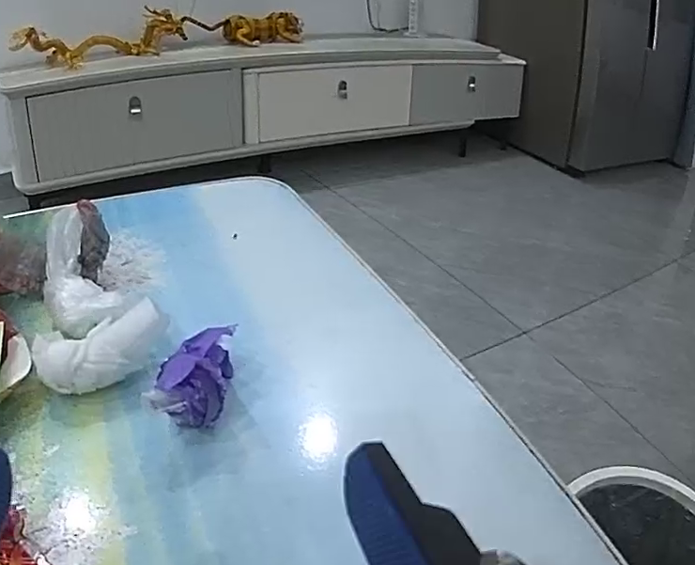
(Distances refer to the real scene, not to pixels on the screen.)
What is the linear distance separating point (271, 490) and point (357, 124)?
1641mm

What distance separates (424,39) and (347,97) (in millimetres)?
539

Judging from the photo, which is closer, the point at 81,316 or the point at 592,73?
the point at 81,316

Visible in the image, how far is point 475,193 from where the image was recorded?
181.8 cm

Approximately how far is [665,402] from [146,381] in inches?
42.39

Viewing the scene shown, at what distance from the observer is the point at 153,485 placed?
0.761 ft

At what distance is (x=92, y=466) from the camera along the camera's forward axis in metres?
0.235

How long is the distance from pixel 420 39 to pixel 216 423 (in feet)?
6.449

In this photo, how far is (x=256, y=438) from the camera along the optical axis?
0.872ft

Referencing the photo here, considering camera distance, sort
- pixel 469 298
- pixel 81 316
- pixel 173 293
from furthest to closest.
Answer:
pixel 469 298 → pixel 173 293 → pixel 81 316

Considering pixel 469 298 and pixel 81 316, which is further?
pixel 469 298

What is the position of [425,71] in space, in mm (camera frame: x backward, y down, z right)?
(-1823, -682, 289)

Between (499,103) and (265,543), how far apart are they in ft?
6.904

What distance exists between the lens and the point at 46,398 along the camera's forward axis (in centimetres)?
26.6

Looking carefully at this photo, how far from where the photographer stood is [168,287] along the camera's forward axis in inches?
14.46

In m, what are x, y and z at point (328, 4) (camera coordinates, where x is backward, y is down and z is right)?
(-1.814, -0.937, -0.017)

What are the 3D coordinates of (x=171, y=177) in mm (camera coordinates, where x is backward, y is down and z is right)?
(-1675, -323, -525)

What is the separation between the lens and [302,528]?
0.738 feet

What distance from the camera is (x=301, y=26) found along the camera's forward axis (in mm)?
1675

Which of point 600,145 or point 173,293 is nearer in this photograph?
point 173,293

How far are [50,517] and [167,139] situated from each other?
54.12 inches

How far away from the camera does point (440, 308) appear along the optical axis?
1.221m

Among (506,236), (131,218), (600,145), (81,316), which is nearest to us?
(81,316)
